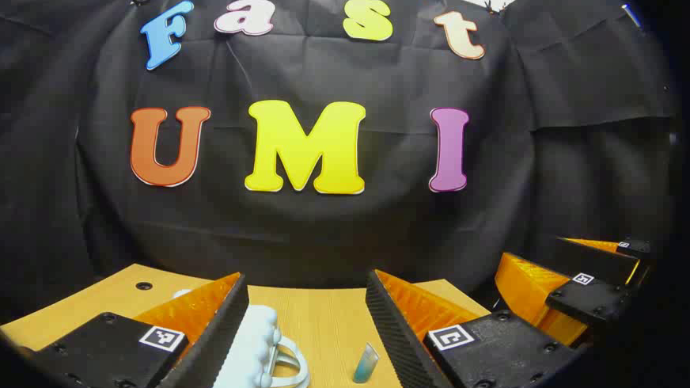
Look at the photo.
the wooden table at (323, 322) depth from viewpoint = 52.5 centimeters.
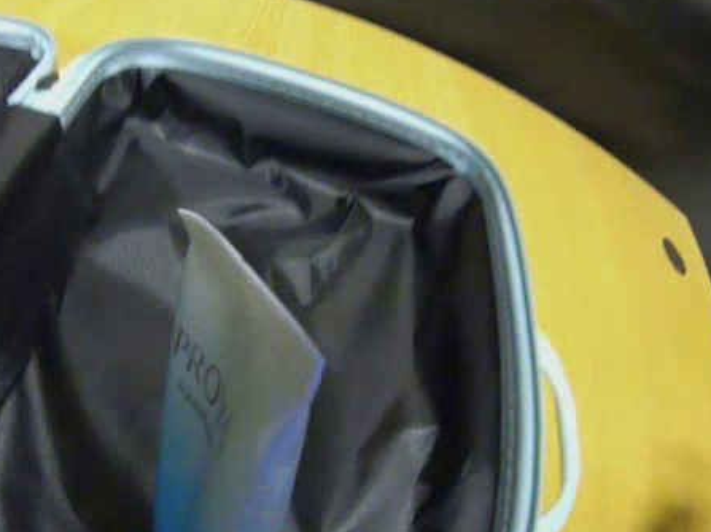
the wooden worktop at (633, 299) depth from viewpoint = 43.8 centimeters.
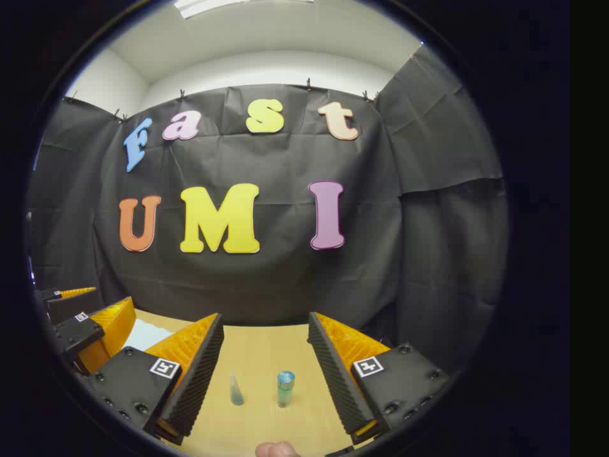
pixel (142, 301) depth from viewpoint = 70.7 centimeters.
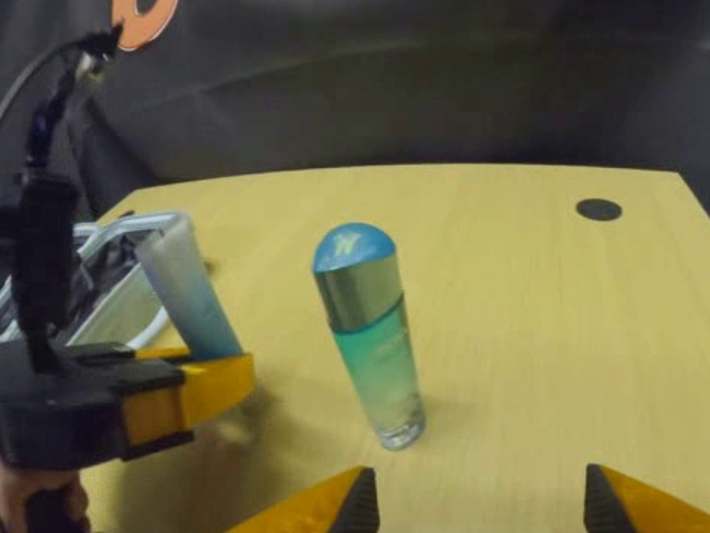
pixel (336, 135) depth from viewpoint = 81.4 centimeters.
